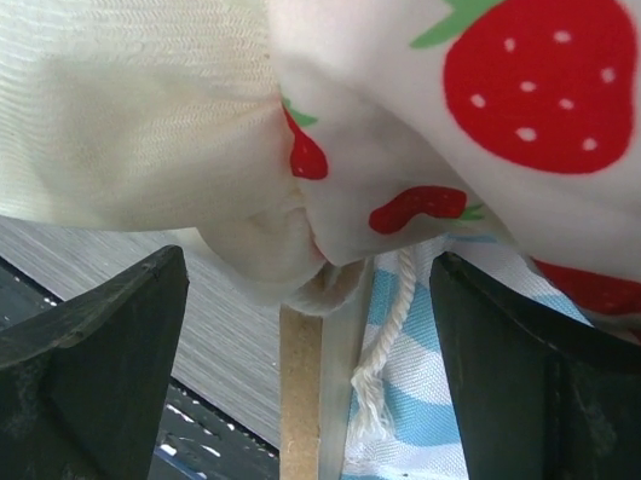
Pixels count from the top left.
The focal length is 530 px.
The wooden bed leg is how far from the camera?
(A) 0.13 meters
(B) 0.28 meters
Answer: A
